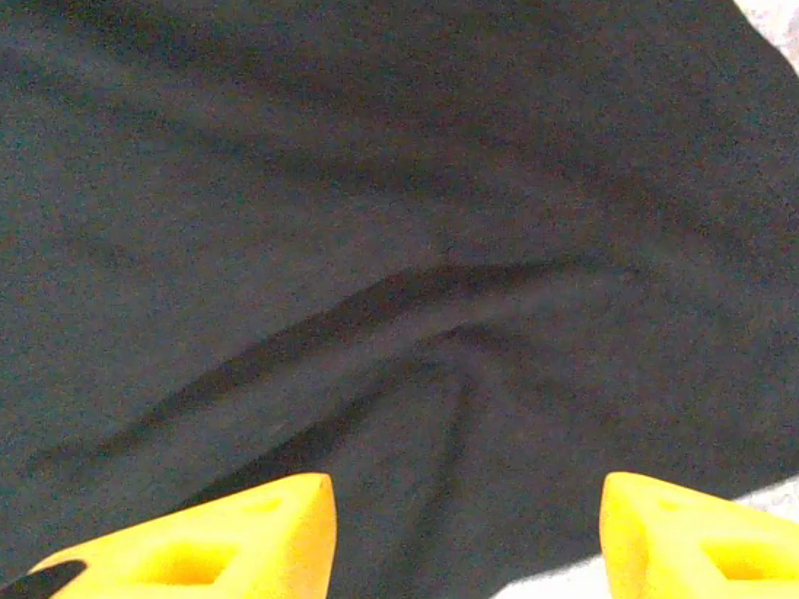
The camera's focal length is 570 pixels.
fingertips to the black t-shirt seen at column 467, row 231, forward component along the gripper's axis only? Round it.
8 centimetres
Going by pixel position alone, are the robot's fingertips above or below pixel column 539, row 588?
above
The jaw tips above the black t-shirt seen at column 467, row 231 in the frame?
no
